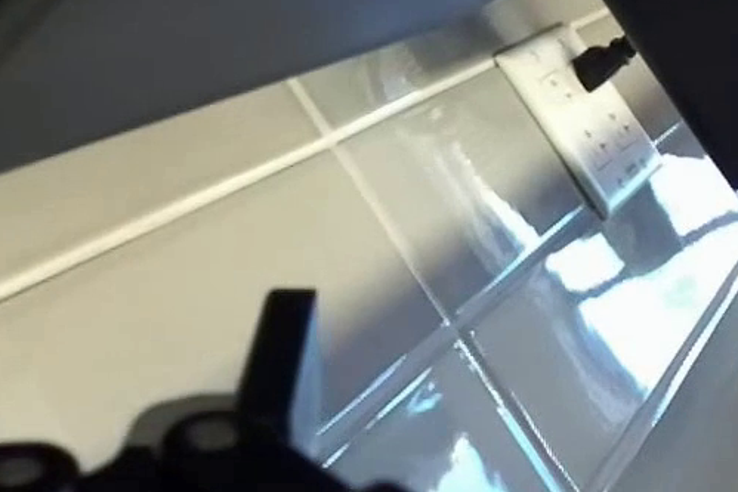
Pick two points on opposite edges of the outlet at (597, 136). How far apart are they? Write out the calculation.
True size ≈ 12.4 cm
Endpoints: (532, 38), (634, 191)
Size in the image = √((634 − 532)² + (191 − 38)²) = 184 px
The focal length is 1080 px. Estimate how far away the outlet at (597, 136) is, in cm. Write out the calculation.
Distance from the camera = focal length × true size ÷ size in the image = 1080 × 12.4 ÷ 184 = 72.8 cm
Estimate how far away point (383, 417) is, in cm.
44.2
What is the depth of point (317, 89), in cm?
52.9
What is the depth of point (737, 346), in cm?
71.9
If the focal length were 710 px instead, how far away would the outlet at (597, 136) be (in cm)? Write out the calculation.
Distance from the camera = focal length × true size ÷ size in the image = 710 × 12.4 ÷ 184 = 47.8 cm
